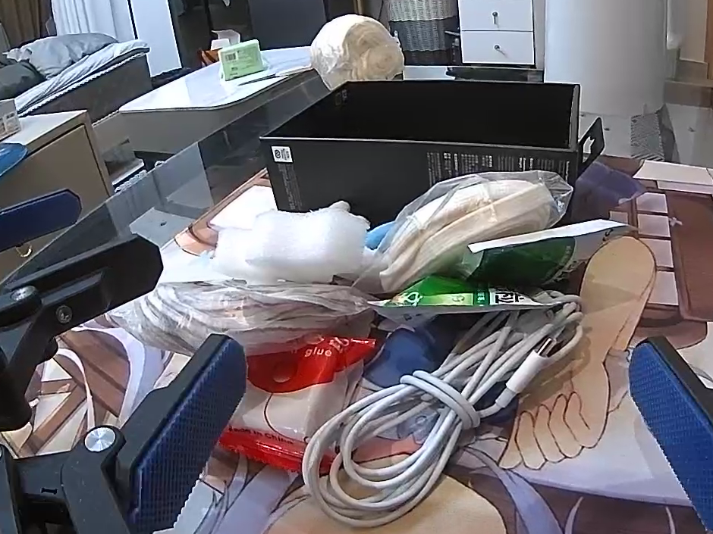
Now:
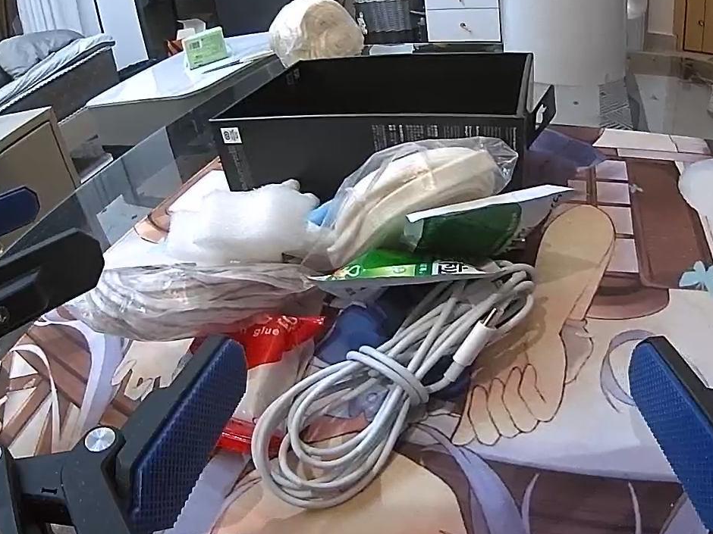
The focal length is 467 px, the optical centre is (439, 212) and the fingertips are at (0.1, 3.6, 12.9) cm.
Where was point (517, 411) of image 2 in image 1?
[563, 437]
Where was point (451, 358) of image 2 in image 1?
[504, 385]
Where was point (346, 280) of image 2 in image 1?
[405, 306]
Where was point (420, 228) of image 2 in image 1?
[479, 258]
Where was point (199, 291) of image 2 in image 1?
[256, 310]
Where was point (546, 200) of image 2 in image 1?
[599, 234]
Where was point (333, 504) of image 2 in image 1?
[381, 522]
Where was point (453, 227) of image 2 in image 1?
[510, 258]
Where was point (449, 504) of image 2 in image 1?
[495, 525]
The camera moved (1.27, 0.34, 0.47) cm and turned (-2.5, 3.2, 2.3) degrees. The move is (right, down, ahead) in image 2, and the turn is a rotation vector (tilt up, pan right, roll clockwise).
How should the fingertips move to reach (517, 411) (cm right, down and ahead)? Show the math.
In image 1: (563, 437)
Lens distortion: too large to triangulate
Depth ≈ 16.2 cm
Right of the camera ≈ 2.9 cm
Down from the camera ≈ 7.5 cm
From the fingertips = (right, down, depth) - fingertips = (2.9, 7.5, 16.2) - (0.1, 3.6, 12.9) = (2.8, 3.9, 3.3) cm
Between the fingers? no
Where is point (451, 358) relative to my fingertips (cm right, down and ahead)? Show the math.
In image 1: (504, 385)
Lens distortion: too large to triangulate
Depth ≈ 15.9 cm
Right of the camera ≈ 0.4 cm
Down from the camera ≈ 5.2 cm
From the fingertips = (right, down, depth) - fingertips = (0.4, 5.2, 15.9) - (0.1, 3.6, 12.9) = (0.3, 1.6, 3.0) cm
Between the fingers? no
